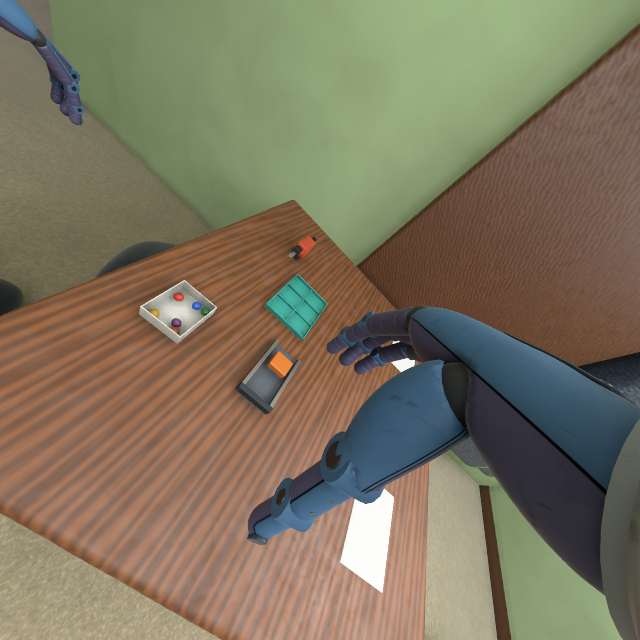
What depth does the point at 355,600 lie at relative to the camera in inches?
21.73

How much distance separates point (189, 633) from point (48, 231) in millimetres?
1883

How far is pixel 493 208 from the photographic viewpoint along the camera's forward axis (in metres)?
0.989

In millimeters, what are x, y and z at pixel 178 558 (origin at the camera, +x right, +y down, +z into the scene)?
(-254, 429, 411)

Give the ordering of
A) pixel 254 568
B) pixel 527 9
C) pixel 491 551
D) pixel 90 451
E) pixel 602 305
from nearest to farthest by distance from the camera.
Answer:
pixel 90 451 → pixel 254 568 → pixel 527 9 → pixel 602 305 → pixel 491 551

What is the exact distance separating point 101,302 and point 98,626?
1.109 m

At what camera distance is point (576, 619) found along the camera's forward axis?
1541 millimetres

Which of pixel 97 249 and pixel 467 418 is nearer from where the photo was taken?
pixel 467 418

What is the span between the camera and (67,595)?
2.456 feet

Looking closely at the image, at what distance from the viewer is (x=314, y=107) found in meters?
1.144

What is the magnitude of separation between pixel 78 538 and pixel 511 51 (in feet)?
5.807

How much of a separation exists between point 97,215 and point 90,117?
91.2 centimetres

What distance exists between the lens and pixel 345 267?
1.257 metres

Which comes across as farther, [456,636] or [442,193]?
[456,636]

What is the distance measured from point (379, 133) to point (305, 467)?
4.690ft

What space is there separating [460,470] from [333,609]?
2.523 meters

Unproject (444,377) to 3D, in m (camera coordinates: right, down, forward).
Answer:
(0.042, 0.020, 0.078)

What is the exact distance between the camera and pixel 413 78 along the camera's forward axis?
0.962 metres

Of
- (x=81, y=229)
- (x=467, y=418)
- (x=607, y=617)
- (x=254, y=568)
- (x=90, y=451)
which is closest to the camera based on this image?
(x=467, y=418)

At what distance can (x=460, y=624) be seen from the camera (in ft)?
5.156

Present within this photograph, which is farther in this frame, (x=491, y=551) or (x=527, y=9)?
(x=491, y=551)

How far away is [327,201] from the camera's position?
1.378 metres

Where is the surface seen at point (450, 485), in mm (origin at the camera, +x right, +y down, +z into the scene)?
(1242, 1575, 2175)
